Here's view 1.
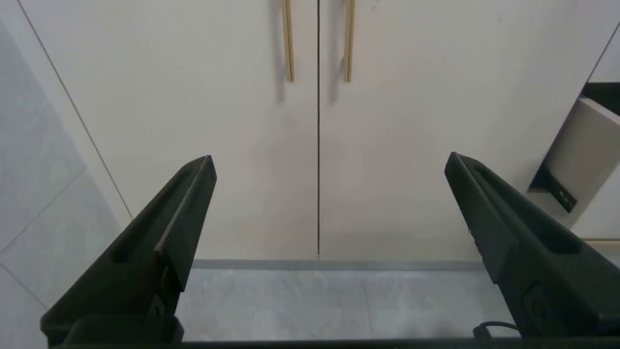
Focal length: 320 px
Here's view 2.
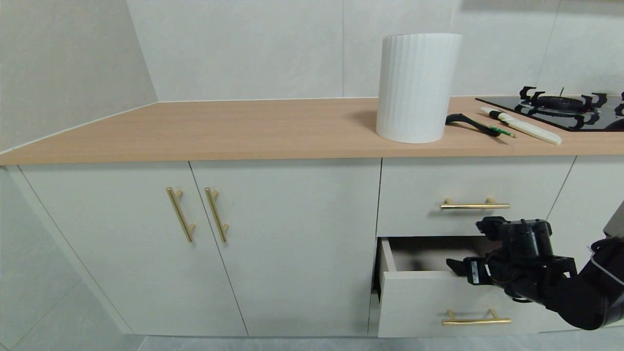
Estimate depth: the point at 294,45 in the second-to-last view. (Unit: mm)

roughly 447 mm

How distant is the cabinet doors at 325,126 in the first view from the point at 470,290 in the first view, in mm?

roughly 596 mm

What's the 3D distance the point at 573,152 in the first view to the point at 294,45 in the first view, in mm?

roughly 487 mm

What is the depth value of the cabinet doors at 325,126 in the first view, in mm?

roughly 529 mm

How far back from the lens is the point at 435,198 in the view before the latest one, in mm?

roughly 624 mm

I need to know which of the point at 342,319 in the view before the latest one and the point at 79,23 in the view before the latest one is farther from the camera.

the point at 342,319 in the view before the latest one

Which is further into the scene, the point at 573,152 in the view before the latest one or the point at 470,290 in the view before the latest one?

the point at 470,290 in the view before the latest one

